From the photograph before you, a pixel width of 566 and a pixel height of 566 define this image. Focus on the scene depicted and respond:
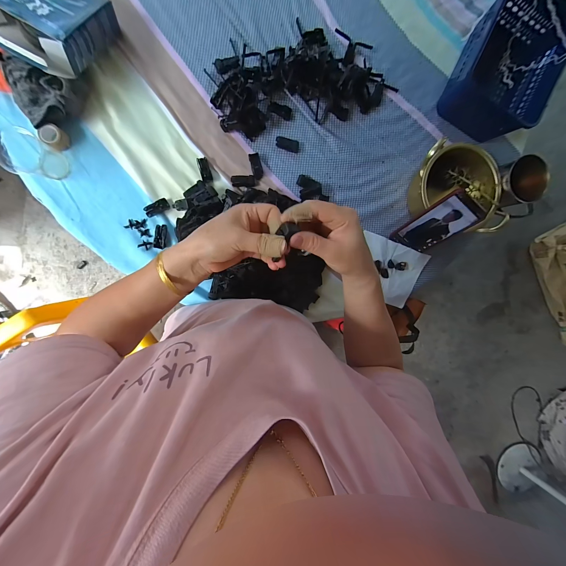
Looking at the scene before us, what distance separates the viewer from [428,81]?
1.777ft

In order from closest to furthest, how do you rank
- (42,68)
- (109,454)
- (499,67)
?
1. (109,454)
2. (42,68)
3. (499,67)

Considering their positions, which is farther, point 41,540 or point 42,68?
point 42,68

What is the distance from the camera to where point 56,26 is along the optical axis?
0.367 m

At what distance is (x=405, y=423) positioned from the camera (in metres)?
0.227

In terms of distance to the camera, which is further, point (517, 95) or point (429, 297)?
point (429, 297)

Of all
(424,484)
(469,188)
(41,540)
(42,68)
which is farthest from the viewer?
(469,188)

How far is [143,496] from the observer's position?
0.136 meters

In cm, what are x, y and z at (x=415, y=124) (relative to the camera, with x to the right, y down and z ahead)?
(30.1, -36.0, 54.8)

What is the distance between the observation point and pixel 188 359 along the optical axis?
0.704 feet

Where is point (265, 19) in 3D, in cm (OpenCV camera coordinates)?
(-3.5, -52.8, 48.5)

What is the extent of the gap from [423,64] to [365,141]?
21.8 cm

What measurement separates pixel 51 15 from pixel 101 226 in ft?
1.049

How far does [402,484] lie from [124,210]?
0.584 metres

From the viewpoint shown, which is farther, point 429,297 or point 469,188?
point 429,297

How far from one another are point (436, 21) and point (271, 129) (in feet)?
1.499

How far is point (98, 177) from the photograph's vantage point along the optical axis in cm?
47.2

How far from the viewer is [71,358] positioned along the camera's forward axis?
221mm

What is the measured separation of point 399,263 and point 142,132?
60.4 centimetres

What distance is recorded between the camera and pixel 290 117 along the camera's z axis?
50.3 centimetres

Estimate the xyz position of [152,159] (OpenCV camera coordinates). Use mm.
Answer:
(-258, -245, 477)

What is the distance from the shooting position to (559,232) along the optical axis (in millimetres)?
1582

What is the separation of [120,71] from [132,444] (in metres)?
0.622
